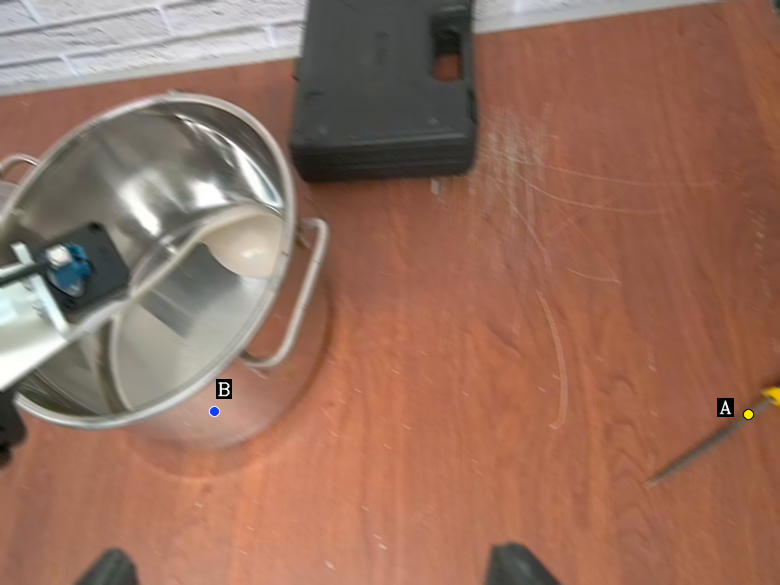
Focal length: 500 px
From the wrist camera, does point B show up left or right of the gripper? Going by the photo, left.
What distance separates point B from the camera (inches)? Its depth is about 15 inches.
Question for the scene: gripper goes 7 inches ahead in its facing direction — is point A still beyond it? yes
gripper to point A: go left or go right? Right, no doubt.
